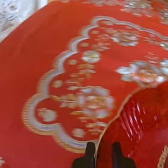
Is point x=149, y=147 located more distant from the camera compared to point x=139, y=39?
nope
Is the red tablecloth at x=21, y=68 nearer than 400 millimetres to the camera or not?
yep
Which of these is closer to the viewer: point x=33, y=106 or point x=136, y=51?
That's point x=33, y=106.
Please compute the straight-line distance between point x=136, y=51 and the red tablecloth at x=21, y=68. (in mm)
approx 194 millimetres
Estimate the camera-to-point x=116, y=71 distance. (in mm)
Somewhere near 207 millimetres.
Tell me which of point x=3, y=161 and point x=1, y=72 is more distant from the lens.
It's point x=1, y=72.
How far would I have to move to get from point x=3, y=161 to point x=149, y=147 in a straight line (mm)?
Roughly 180 millimetres in a straight line.
